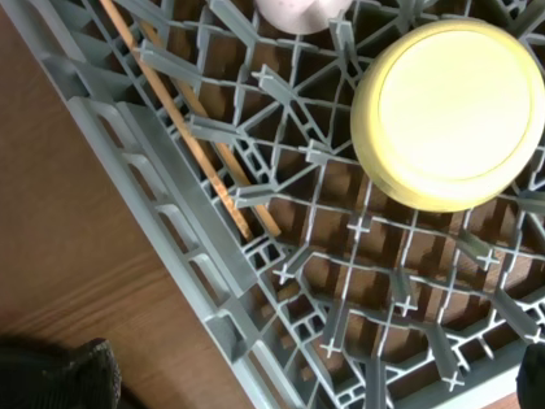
Query: Relative to the gripper, where exactly is the pink cup: left/right, above/below, ahead/behind?
Result: 11 mm to the left / 80 mm up / 222 mm forward
